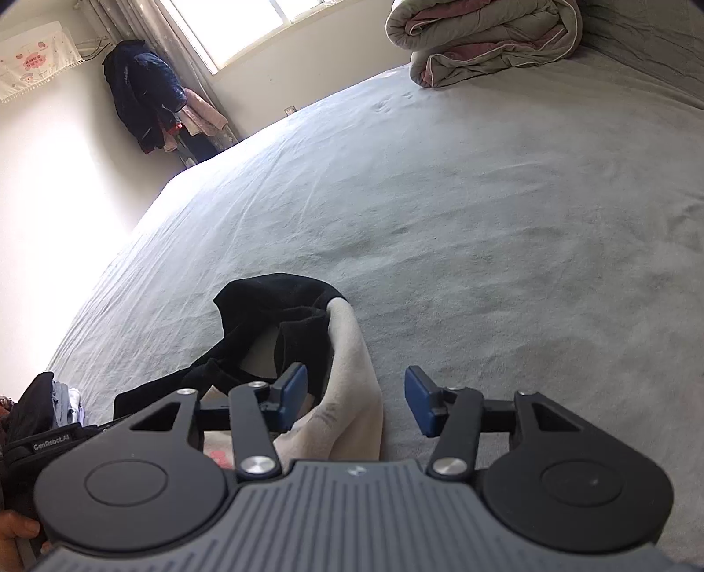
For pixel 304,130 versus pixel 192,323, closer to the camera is pixel 192,323.
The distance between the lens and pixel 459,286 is 27cm.
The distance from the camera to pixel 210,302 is 46cm.
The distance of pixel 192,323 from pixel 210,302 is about 4cm.
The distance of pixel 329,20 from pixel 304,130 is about 156cm.
